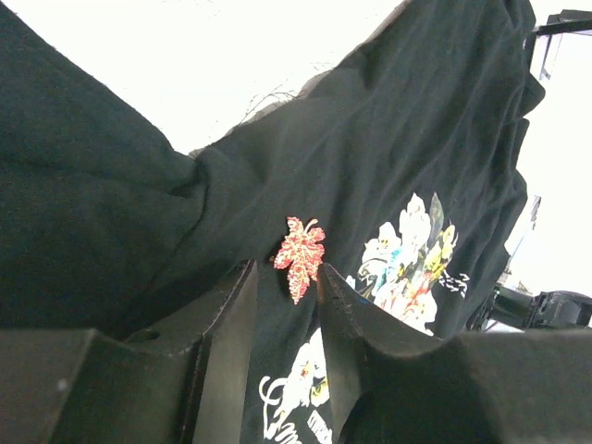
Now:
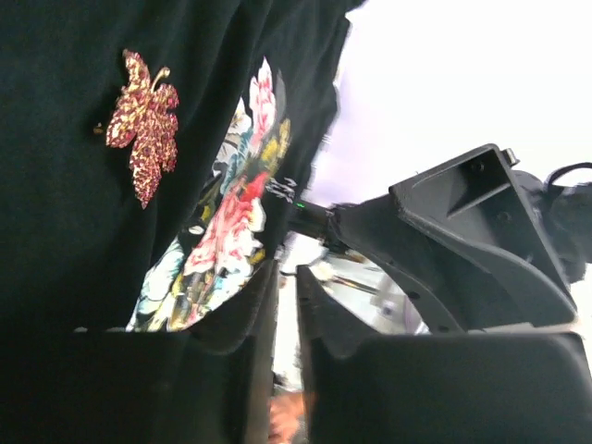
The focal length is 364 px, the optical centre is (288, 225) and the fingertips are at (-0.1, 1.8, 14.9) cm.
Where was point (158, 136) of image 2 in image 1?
[308, 259]
